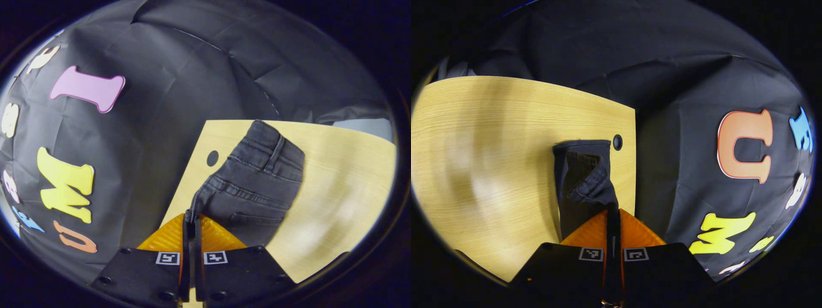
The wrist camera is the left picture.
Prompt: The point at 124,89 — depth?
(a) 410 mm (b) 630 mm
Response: a

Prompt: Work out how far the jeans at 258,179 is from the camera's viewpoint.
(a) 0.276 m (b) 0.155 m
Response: b

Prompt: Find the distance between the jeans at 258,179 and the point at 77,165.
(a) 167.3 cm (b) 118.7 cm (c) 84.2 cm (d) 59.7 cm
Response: d

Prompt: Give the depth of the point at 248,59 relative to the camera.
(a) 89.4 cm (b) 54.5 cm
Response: b

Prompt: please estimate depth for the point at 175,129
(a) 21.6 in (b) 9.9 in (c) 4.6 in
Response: a

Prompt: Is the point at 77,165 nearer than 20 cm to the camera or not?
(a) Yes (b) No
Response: b

